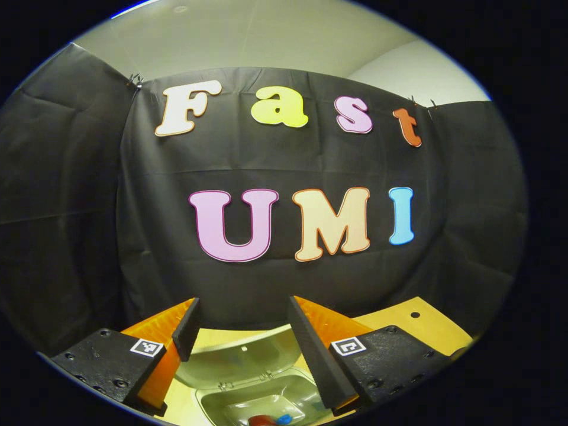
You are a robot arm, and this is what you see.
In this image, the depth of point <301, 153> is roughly 25.8 inches.
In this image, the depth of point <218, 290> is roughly 24.5 inches.
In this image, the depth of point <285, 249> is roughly 26.0 inches.
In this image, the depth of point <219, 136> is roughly 22.7 inches.
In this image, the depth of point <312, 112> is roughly 25.6 inches.
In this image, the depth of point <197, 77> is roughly 20.3 inches.
